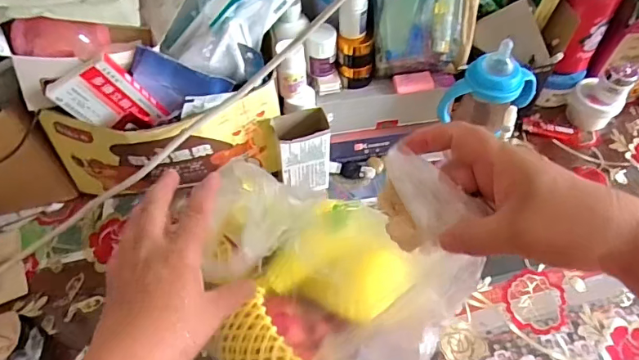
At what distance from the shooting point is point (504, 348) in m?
0.52

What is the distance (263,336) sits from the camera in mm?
425

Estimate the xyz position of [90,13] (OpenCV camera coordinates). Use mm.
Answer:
(-216, -157, 446)

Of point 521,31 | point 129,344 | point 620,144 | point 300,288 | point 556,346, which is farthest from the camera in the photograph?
point 620,144

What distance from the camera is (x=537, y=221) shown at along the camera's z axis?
0.25 m

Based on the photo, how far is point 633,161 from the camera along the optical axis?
67.1 centimetres

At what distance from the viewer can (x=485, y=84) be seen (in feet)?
1.84

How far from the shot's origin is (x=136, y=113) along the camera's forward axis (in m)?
0.49

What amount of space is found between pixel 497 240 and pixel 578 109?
1.801ft

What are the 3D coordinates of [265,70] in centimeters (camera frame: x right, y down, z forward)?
(-5.5, -11.1, 48.0)

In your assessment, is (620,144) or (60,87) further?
(620,144)

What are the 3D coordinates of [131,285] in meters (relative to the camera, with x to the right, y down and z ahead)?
(-0.121, 0.068, 0.305)

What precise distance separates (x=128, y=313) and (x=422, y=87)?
437mm

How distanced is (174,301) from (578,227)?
0.774 feet

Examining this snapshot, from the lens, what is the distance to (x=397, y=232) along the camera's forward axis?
32.9 centimetres

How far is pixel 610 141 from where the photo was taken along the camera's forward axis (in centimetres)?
69.5

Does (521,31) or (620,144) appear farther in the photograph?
(620,144)

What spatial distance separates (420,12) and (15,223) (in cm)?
57.1

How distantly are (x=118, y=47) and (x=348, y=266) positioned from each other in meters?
0.30

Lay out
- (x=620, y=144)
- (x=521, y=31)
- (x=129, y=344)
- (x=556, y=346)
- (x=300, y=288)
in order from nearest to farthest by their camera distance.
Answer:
(x=129, y=344) < (x=300, y=288) < (x=556, y=346) < (x=521, y=31) < (x=620, y=144)

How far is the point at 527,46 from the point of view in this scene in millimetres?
607

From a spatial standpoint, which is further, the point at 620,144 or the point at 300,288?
the point at 620,144

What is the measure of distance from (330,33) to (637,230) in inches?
15.75
